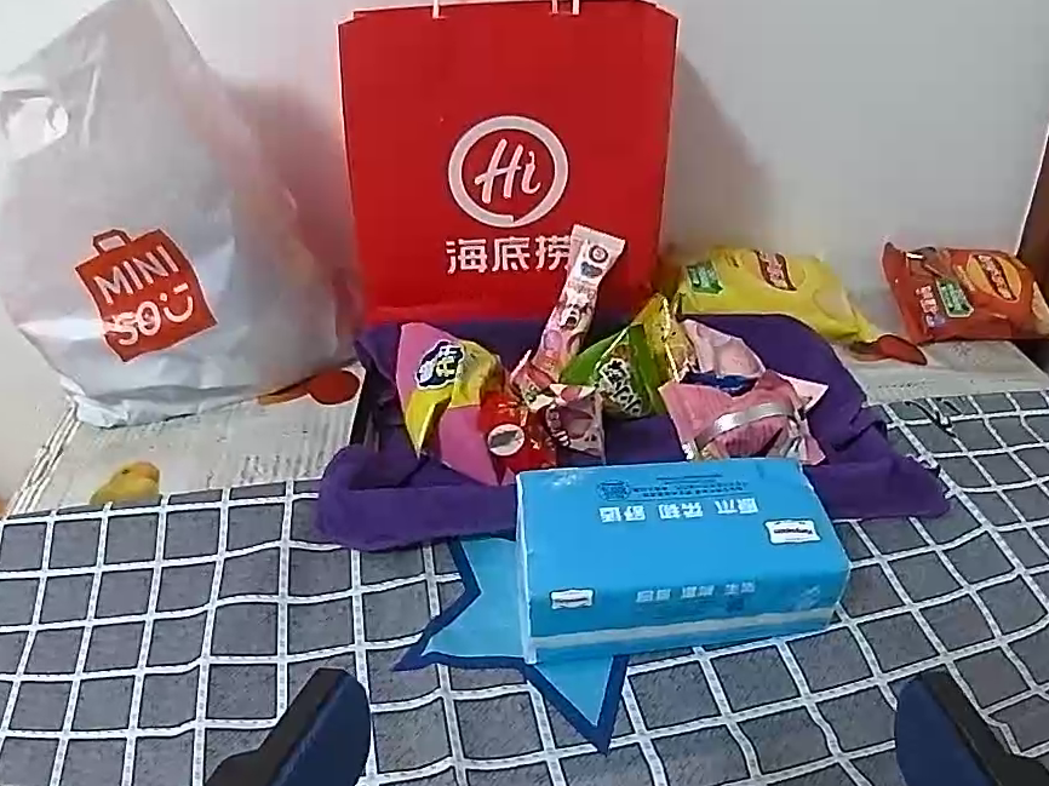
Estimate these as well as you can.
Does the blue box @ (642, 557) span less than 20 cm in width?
yes
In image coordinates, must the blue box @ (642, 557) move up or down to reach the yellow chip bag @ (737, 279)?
up
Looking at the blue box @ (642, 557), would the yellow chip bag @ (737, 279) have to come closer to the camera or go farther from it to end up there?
closer
